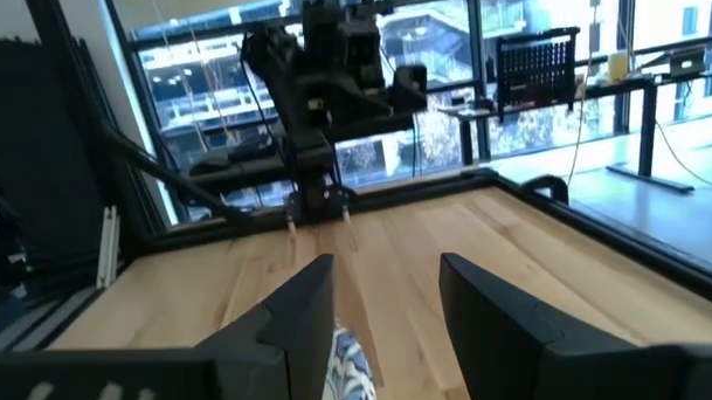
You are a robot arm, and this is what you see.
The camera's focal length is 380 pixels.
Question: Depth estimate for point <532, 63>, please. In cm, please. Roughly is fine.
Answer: 211 cm

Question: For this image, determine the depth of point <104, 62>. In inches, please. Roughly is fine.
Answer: 117 in

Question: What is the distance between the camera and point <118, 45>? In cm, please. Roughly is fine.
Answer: 305 cm

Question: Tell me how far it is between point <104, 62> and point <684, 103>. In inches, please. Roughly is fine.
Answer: 202 in

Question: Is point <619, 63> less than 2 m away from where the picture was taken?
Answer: no

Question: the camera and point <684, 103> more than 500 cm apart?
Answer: no

